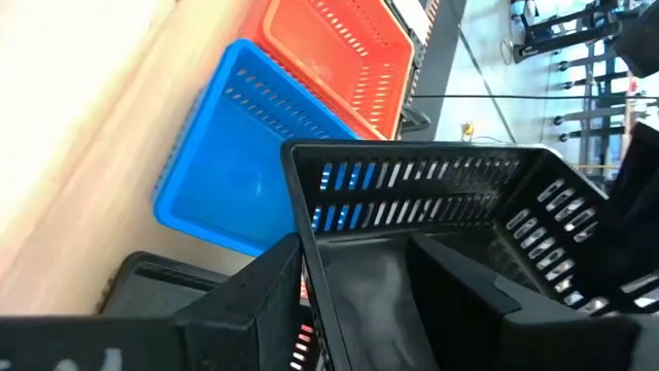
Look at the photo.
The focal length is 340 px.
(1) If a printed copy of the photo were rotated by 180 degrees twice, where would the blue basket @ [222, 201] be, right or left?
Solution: Left
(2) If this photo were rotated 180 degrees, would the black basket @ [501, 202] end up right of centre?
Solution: No
